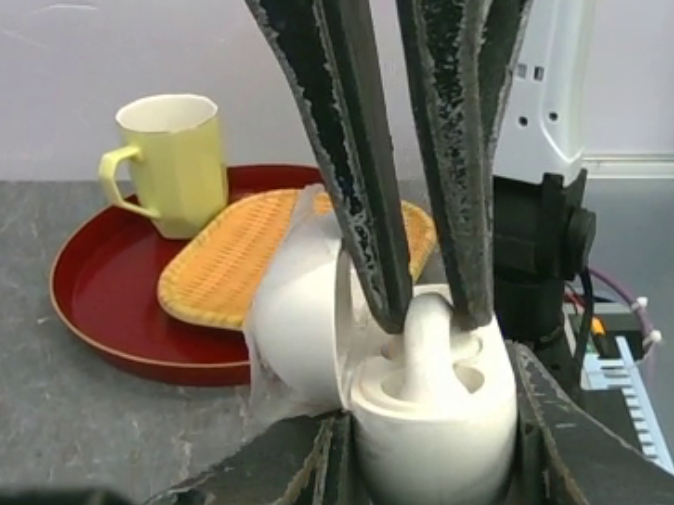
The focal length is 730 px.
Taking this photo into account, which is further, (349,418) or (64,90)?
(64,90)

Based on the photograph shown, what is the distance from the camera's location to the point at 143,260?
66.1cm

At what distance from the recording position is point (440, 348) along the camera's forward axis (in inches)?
4.08

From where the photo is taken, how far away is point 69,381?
0.541 m

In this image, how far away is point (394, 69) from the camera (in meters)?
0.761

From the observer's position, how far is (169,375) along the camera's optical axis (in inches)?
20.57

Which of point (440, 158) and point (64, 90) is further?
point (64, 90)

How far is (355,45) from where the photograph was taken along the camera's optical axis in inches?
4.14

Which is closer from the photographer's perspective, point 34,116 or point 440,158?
point 440,158

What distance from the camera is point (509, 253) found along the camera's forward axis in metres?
0.456

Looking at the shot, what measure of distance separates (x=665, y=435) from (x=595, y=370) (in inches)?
2.86

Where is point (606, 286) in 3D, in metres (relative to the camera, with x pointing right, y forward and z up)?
(0.227, 0.589, -0.029)

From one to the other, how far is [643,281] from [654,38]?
0.914ft

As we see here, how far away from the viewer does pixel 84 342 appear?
576mm

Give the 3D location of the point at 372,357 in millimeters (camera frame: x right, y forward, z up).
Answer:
(6, 116, -17)

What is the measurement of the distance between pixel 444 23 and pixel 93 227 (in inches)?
24.53

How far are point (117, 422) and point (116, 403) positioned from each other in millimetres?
18

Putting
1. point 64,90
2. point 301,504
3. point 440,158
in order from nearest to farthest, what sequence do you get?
point 301,504 → point 440,158 → point 64,90

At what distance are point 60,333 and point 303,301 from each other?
1.732 ft

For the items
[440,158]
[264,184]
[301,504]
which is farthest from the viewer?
[264,184]

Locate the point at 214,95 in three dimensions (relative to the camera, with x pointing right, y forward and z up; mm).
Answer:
(-123, 782, 162)

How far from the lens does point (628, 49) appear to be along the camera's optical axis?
2.363 ft

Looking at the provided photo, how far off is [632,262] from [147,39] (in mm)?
517
